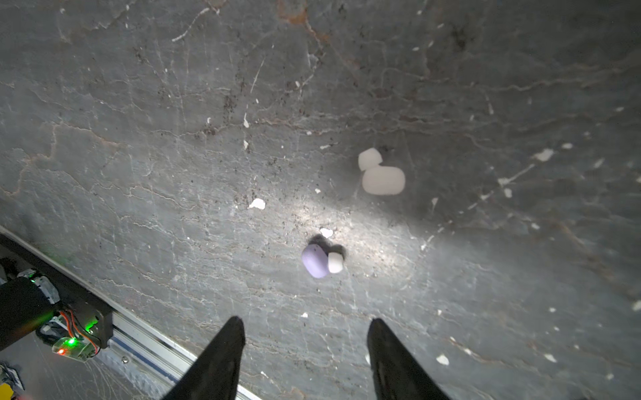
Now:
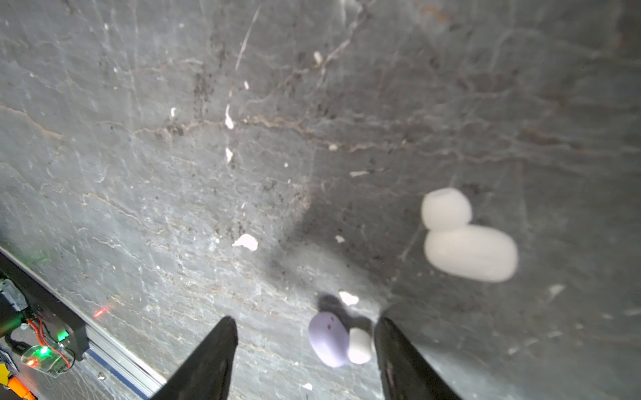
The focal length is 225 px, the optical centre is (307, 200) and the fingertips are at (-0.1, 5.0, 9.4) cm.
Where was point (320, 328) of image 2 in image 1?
[309, 251]
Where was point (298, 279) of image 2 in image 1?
[293, 225]
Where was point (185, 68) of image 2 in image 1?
[218, 93]
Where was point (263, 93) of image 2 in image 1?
[267, 105]
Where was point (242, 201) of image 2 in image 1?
[254, 175]
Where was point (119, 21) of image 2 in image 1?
[176, 67]
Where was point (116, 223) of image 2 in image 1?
[156, 207]
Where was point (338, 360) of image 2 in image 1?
[322, 272]
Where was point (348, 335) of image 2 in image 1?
[327, 256]
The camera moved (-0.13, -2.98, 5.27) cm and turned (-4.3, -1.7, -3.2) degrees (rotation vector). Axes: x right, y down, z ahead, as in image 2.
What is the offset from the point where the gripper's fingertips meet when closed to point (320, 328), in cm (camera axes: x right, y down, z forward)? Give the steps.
Same point in image 1: (309, 251)
Lens distortion: small
Corrected for the turn = (309, 251) rotated by (4.3, 1.7, 3.2) degrees = (313, 234)
Parallax in y = 234 − 328 = -94 px
Pixels from centre = 234 − 200 = 34 px
Depth = (focal length × move down − pixels from centre × move ahead) ÷ parallax = (225 × (-2.98) − 34 × 5.27) ÷ (-94) = (-670.5 − 179.18) ÷ (-94) = -849.68 ÷ (-94) = 9.0 cm
Right of the camera ≈ 0.5 cm
Down from the camera ≈ 4.8 cm
Offset = (right, down, depth) − fingertips = (0.5, 4.8, 9.0) − (-0.1, 5.0, 9.4) = (0.6, -0.2, -0.4) cm
Between the fingers? yes
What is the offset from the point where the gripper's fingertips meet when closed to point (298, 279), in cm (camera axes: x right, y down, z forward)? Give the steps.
Same point in image 1: (293, 225)
Lens distortion: small
Corrected for the turn = (293, 225) rotated by (4.3, 1.7, 3.2) degrees = (299, 207)
Parallax in y = 207 − 279 = -72 px
Pixels from centre = 207 − 200 = 7 px
Depth = (focal length × move down − pixels from centre × move ahead) ÷ parallax = (225 × (-2.98) − 7 × 5.27) ÷ (-72) = (-670.5 − 36.89) ÷ (-72) = -707.39 ÷ (-72) = 9.8 cm
Right of the camera ≈ -0.4 cm
Down from the camera ≈ 3.2 cm
Offset = (right, down, depth) − fingertips = (-0.4, 3.2, 9.8) − (-0.1, 5.0, 9.4) = (-0.3, -1.8, 0.4) cm
Between the fingers? maybe
